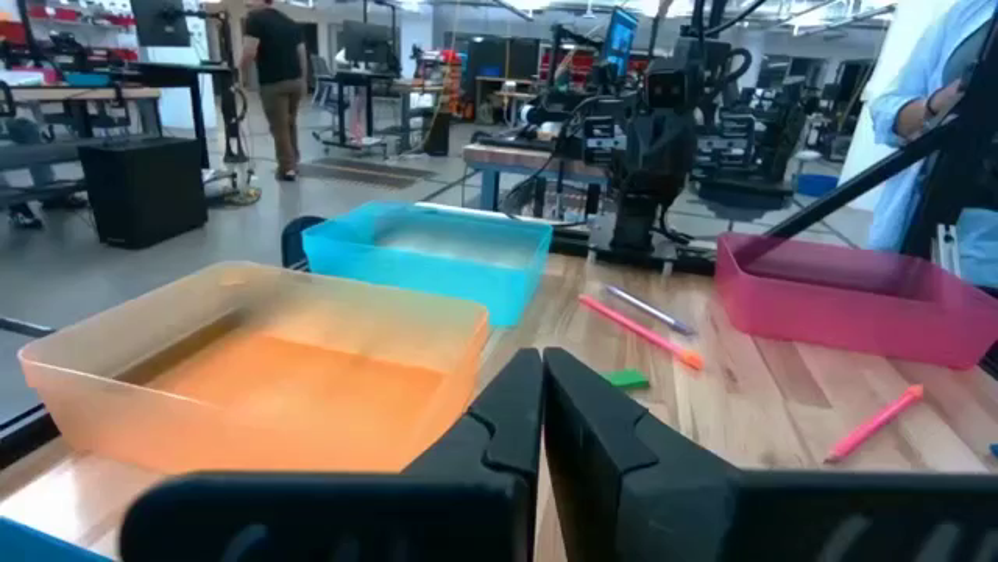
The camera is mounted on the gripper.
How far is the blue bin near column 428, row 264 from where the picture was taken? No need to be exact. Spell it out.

Fifty-two centimetres

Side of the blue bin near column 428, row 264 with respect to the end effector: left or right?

Left

